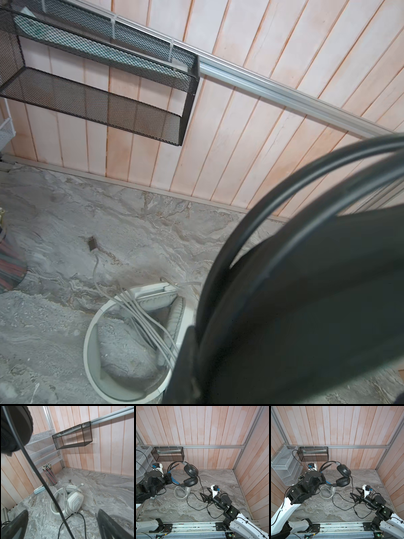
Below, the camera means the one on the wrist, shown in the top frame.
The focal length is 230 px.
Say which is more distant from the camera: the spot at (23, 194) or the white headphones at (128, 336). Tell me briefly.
I'd go with the spot at (23, 194).

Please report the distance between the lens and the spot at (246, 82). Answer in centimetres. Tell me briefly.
Looks like 49.9 cm.

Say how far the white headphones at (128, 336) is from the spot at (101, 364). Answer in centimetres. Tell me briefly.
Estimated: 6.1 cm.

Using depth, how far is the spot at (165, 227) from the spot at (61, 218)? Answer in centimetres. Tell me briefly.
I get 25.7 cm.

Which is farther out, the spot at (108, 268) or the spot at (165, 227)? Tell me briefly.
The spot at (165, 227) is farther.

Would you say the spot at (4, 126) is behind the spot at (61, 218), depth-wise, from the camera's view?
no

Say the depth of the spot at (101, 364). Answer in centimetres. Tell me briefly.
That's 41.8 cm.

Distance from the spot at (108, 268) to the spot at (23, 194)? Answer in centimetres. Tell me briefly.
Around 28.2 cm, point to point.

